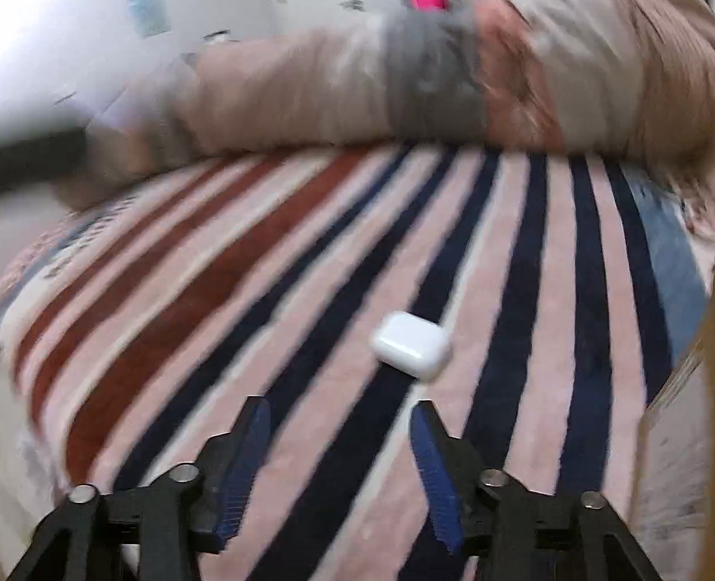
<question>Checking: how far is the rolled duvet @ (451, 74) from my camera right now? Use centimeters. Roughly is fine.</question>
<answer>45 cm.</answer>
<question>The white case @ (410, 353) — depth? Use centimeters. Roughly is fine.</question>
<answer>24 cm.</answer>
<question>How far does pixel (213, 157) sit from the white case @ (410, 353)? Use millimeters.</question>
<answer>703 mm.</answer>
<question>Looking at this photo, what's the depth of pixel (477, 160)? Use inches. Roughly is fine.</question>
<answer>19 in.</answer>
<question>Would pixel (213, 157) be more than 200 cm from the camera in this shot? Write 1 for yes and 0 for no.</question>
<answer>0</answer>
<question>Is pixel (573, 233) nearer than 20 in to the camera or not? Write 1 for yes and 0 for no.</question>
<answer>1</answer>
